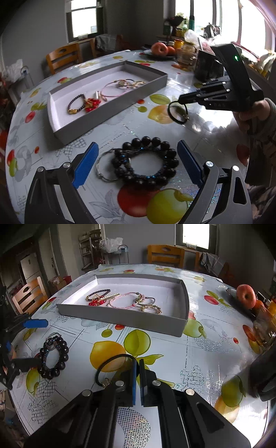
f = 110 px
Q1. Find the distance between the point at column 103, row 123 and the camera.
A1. 19.2 centimetres

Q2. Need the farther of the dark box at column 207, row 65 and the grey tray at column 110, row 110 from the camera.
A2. the dark box

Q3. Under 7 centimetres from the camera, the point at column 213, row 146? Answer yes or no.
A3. no

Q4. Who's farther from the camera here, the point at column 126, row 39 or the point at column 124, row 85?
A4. the point at column 126, row 39

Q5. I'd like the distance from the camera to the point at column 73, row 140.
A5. 15.5 centimetres

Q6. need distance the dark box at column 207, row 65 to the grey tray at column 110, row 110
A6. 35.0 centimetres

